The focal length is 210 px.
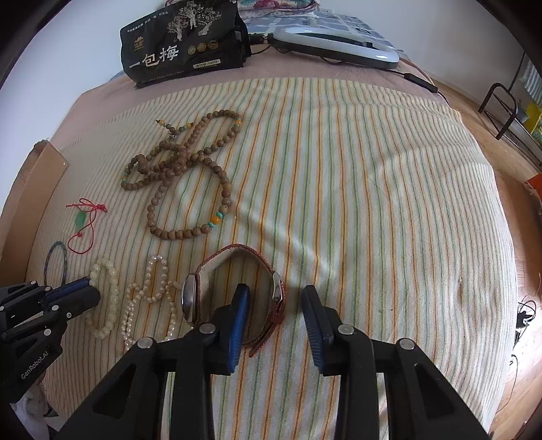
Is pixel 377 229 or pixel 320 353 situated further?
pixel 377 229

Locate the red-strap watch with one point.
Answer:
(234, 291)

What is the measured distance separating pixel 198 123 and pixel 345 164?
0.499ft

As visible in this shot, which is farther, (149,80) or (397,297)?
(149,80)

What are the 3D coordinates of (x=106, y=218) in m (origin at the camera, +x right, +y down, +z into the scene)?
(-0.159, -0.016, 0.151)

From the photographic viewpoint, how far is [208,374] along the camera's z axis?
0.187 ft

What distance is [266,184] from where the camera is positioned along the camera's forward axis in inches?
5.85

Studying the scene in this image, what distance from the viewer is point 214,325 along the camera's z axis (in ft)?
0.261

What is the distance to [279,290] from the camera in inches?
4.25

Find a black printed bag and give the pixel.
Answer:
[183,44]

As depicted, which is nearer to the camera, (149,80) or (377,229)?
(377,229)

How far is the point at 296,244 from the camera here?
0.431 feet

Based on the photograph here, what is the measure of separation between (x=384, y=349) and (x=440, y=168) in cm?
18.1

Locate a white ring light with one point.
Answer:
(335, 44)

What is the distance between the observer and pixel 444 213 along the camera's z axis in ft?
0.434

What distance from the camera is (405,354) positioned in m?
0.057

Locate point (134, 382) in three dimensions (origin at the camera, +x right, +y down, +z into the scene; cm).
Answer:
(-4.5, 4.8, 4.3)

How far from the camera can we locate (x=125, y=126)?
20.7 centimetres

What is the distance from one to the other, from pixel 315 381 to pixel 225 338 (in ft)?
0.228

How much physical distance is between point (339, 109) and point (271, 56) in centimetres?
20.4
